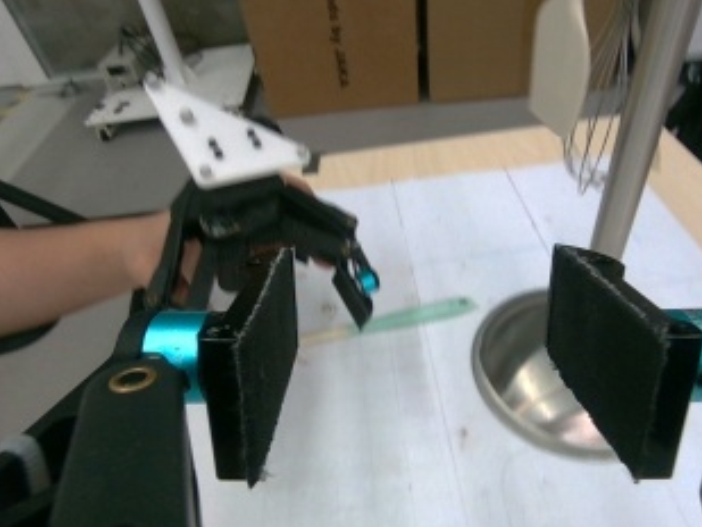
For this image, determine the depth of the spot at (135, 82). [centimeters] Depth: 220.5 centimeters.
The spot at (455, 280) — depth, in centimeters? The depth is 43.6 centimeters.
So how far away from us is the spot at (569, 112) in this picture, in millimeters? Depth: 162 millimeters.
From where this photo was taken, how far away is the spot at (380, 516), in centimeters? Depth: 30.5 centimeters.
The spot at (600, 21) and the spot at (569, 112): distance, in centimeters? They're about 194.1 centimeters apart.
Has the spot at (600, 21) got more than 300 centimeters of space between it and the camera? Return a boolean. False
